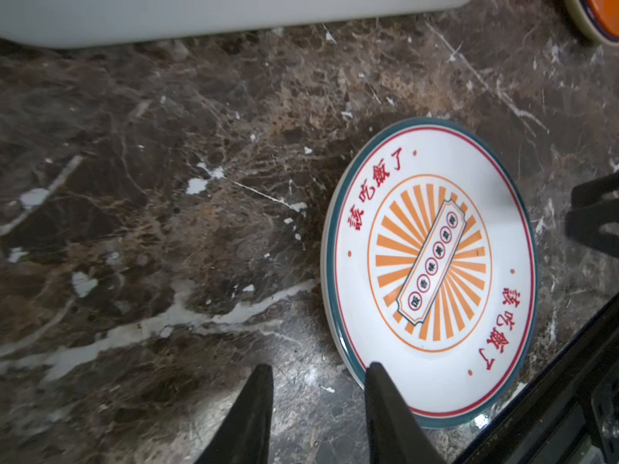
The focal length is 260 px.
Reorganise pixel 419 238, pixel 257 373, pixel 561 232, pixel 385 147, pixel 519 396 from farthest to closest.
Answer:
1. pixel 561 232
2. pixel 519 396
3. pixel 419 238
4. pixel 385 147
5. pixel 257 373

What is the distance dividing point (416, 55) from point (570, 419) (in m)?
0.329

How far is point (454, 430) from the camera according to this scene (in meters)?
0.185

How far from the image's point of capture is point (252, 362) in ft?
0.460

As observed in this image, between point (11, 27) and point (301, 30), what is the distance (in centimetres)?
13.6

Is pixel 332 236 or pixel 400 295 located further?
pixel 400 295

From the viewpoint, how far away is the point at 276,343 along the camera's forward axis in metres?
0.145

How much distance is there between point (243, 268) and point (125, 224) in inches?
2.30

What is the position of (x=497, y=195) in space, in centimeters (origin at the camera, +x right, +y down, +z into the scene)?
(14.3, -2.6, 19.3)

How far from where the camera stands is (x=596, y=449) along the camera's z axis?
0.763 ft

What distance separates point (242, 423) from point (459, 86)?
0.265 m

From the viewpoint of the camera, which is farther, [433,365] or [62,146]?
[433,365]

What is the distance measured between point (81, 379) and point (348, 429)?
13.8 centimetres

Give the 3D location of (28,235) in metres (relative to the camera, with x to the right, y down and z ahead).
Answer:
(-0.118, 0.001, 0.114)

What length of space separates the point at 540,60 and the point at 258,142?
1.065ft

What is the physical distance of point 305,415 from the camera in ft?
0.484

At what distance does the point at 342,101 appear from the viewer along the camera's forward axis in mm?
175

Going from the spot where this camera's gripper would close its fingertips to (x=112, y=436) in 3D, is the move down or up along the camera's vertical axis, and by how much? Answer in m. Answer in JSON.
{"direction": "down", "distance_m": 0.033}

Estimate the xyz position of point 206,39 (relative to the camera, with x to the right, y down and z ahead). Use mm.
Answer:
(-57, -101, 147)

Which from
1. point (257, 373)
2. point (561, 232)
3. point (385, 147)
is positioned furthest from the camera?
point (561, 232)

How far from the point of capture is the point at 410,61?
7.89 inches

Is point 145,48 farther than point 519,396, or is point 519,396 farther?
point 519,396

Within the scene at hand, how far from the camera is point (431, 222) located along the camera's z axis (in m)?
0.180

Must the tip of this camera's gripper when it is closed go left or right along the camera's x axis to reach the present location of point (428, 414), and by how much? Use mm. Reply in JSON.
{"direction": "right", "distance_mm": 67}

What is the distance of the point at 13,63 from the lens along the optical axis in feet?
0.384

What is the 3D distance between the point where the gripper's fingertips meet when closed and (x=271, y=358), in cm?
5.6

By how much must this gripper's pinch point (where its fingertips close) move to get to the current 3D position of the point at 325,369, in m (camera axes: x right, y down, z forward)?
(0.007, 0.025, 0.060)
